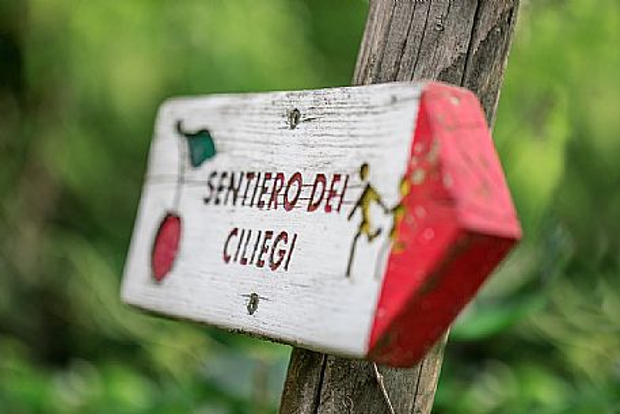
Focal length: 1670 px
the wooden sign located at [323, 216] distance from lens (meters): 0.91
